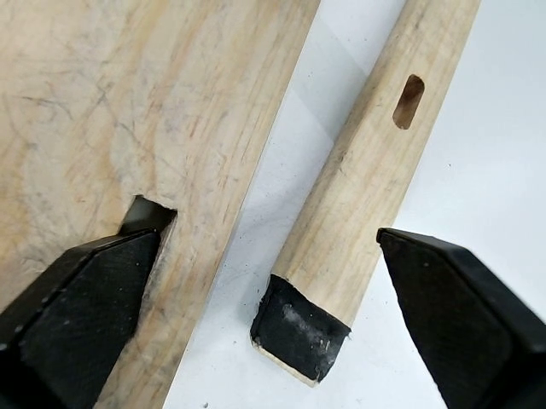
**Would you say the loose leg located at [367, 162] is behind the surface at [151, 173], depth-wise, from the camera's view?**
Yes.

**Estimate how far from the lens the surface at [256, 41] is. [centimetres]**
10.1 centimeters.

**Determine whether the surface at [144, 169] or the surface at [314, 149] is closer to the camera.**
The surface at [144, 169].

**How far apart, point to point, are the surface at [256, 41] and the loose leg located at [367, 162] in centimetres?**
6.6 centimeters.

